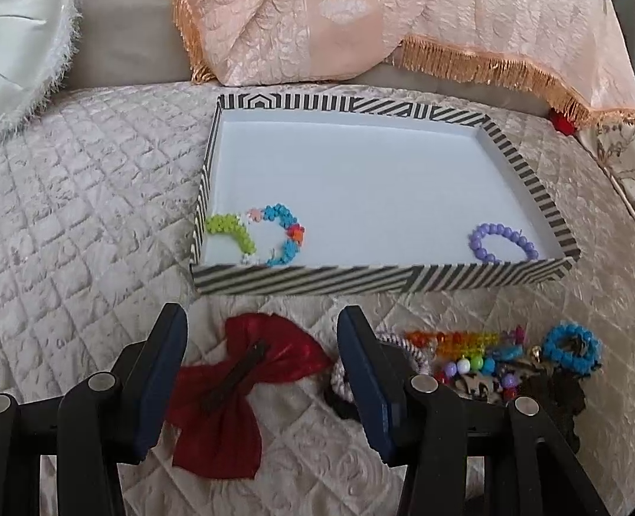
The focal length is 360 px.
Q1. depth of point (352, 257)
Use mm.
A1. 281 mm

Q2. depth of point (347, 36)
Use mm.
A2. 414 mm

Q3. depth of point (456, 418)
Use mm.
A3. 70 mm

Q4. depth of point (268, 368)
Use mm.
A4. 204 mm

